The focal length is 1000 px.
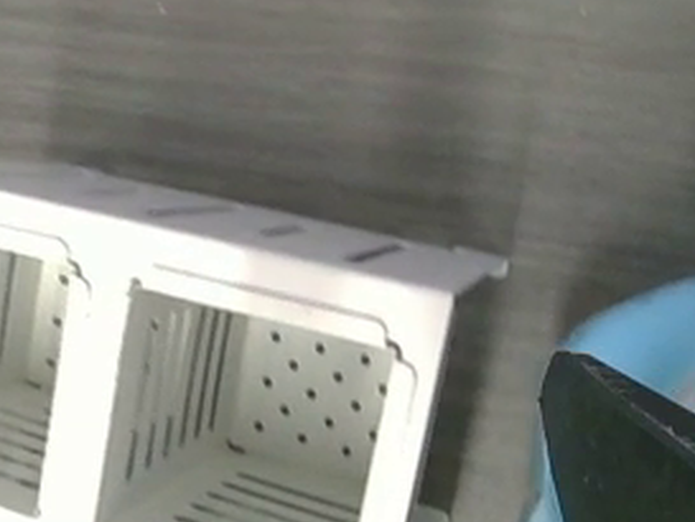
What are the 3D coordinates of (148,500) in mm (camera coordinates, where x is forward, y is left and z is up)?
(312, 63, -75)

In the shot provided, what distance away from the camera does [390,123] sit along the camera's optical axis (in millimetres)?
380

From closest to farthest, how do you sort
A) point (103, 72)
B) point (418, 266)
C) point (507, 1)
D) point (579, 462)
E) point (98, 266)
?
1. point (579, 462)
2. point (98, 266)
3. point (418, 266)
4. point (507, 1)
5. point (103, 72)

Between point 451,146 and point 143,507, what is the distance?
0.171 metres

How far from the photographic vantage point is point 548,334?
1.220ft

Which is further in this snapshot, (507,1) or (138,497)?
(507,1)

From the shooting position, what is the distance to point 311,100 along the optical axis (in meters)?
0.388

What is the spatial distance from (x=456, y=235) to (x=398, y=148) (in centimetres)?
3.9

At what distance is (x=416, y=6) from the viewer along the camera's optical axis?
375mm

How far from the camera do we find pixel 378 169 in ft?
1.255

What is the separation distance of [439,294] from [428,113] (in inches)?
5.59

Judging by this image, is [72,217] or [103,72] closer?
[72,217]

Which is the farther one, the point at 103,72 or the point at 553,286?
the point at 103,72

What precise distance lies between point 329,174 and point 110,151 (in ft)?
0.313

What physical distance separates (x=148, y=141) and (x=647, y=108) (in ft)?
0.633

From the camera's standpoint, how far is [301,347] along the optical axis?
1.214ft

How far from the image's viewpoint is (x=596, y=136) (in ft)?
1.190

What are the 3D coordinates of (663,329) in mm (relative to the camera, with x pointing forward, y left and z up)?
(303, -93, -20)

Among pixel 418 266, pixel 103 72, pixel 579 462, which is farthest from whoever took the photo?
pixel 103 72

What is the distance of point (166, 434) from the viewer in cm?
31.7

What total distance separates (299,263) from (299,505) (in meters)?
0.115

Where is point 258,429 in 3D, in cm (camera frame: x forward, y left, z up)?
(37.6, 3.4, -6.3)

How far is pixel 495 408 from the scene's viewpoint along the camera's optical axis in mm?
378
